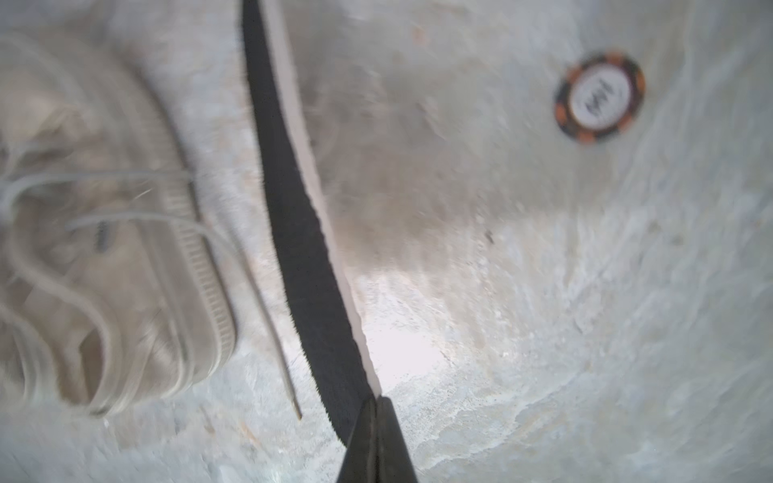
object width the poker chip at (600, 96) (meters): 0.04
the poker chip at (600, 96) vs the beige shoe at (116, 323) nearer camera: poker chip
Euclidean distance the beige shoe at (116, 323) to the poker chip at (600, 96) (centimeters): 31
